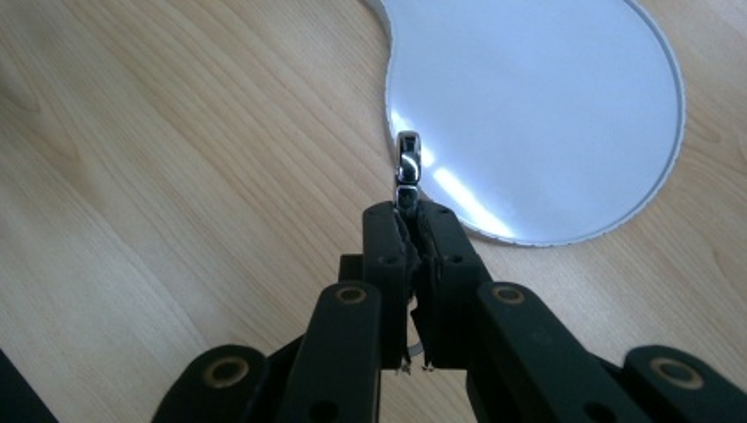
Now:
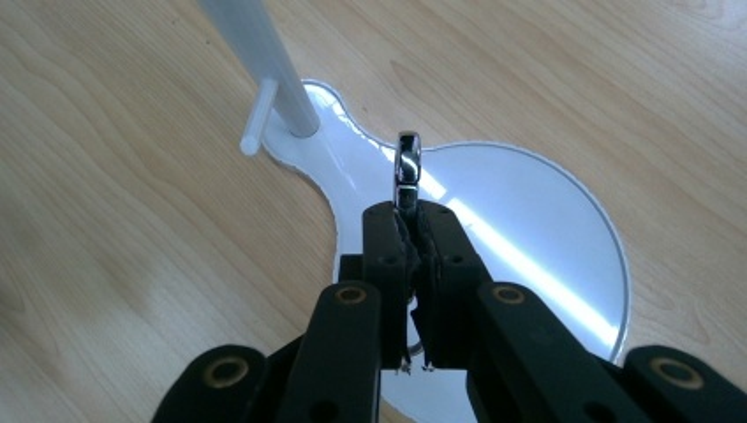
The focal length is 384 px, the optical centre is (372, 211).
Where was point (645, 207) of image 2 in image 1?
[699, 45]
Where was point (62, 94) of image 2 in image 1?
out of view
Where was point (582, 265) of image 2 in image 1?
[637, 89]
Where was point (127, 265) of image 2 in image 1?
[157, 70]
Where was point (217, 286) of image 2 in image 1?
[256, 96]
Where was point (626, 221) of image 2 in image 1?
[679, 58]
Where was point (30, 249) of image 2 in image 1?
[46, 48]
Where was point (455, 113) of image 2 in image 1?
out of view
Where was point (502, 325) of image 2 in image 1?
on the gripper
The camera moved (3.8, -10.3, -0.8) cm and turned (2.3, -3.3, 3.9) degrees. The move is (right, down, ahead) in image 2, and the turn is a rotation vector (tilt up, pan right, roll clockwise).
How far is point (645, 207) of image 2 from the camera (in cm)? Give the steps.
Match in image 1: (699, 45)
Lens distortion: small
With the camera's turn undone = (699, 45) rotated by (-2.3, 3.3, -3.9) degrees = (720, 32)
Shift in y = 32 − 207 = -175 px
Pixels from centre = 32 − 211 = -179 px
Depth = (focal length × move down − pixels from centre × move ahead) / shift = (384 × (-10.3) − (-179) × (-0.8)) / (-175) = (-3955.2 − 143.2) / (-175) = -4098.4 / (-175) = 23.4 cm
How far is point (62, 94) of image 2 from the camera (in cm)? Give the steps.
Match in image 1: out of view, so can't triangulate
Depth by eye ≈ 27.3 cm
